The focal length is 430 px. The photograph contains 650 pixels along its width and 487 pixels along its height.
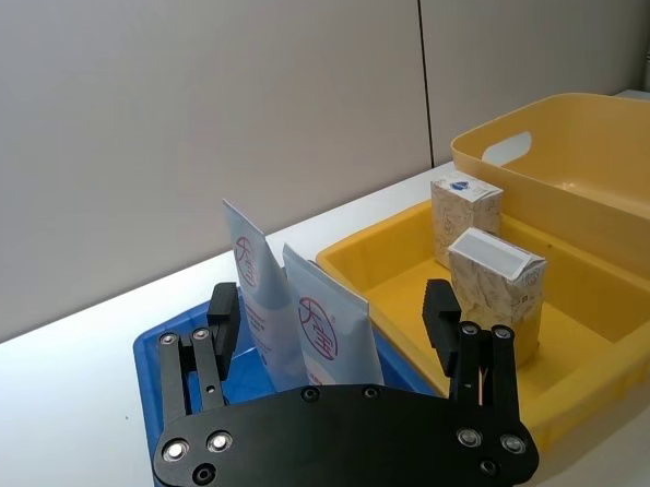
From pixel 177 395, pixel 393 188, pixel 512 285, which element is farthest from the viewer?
pixel 393 188

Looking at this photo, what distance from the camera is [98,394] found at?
39.2 centimetres

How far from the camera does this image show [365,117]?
23.79 inches

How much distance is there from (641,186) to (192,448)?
0.521 metres

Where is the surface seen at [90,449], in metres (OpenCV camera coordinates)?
(-0.193, 0.169, 0.345)

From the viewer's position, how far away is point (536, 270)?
0.283m

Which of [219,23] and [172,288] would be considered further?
[172,288]

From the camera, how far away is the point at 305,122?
561 millimetres

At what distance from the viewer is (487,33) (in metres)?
0.636

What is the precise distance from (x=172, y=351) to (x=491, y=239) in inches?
9.27

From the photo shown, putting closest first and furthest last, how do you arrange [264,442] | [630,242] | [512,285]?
1. [264,442]
2. [512,285]
3. [630,242]

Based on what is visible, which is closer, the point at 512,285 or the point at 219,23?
the point at 512,285

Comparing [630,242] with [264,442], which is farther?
[630,242]

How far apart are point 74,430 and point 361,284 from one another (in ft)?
0.961

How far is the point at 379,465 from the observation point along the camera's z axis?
10.1cm

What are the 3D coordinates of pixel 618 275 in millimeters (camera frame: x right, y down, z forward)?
(220, 24, 322)

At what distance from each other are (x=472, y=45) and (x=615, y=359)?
519 millimetres

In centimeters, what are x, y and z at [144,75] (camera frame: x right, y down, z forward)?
(-18.7, -17.4, 44.0)

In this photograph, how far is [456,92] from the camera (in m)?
0.662

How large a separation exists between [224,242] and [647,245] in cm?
45.2

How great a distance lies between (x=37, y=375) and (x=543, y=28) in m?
0.826

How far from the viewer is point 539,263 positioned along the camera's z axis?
0.930 ft

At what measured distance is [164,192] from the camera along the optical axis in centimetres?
50.4
